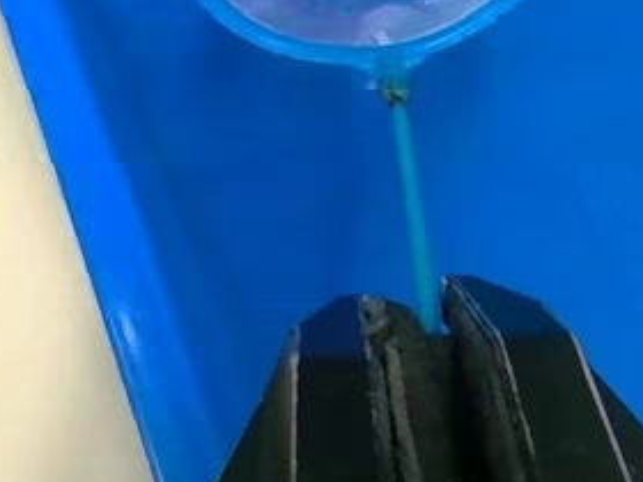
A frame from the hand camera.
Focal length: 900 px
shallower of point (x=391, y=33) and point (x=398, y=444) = point (x=398, y=444)
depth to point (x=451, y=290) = 8.8 cm
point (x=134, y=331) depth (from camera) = 12.0 cm
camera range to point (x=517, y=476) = 6.1 cm
